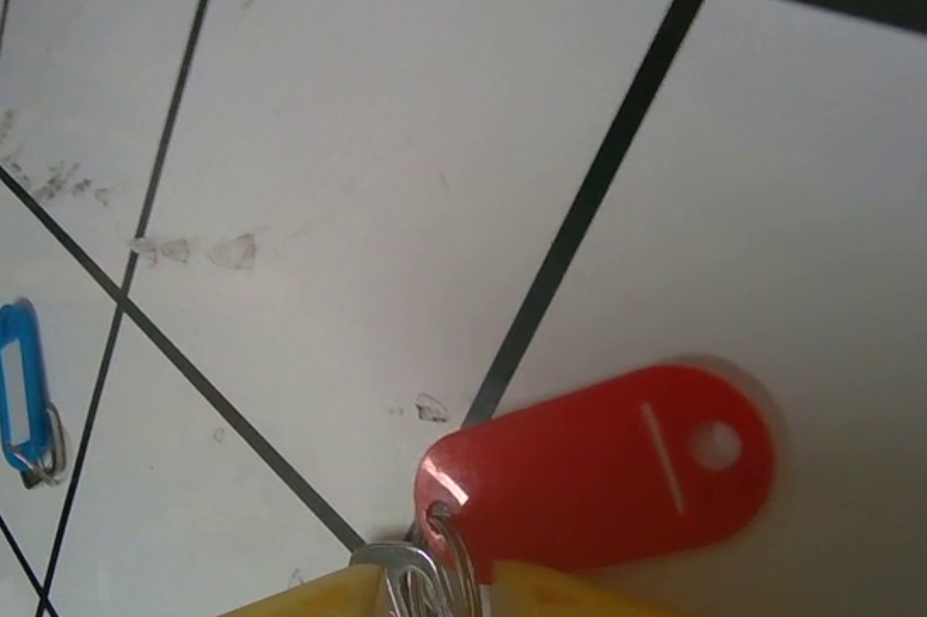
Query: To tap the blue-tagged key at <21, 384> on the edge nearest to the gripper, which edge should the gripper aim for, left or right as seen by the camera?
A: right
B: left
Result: A: right
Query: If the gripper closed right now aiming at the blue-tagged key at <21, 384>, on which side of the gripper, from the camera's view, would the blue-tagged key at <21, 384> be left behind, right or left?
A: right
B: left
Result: B: left
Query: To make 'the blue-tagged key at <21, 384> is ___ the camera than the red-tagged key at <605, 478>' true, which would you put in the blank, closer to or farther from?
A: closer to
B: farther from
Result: B: farther from
